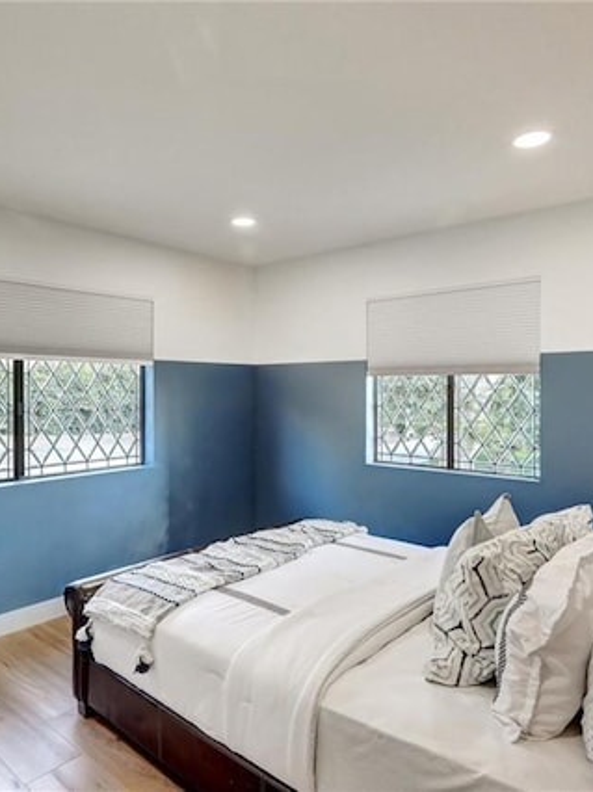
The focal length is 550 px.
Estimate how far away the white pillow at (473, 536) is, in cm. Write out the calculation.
Edges: (439, 577), (518, 517)
Real span ≈ 34.4 cm
Span in pixels = √((518 − 439)² + (577 − 517)²) = 99 px
Depth = focal length × real span / span in pixels = 550 × 34.4 / 99 = 191.1 cm
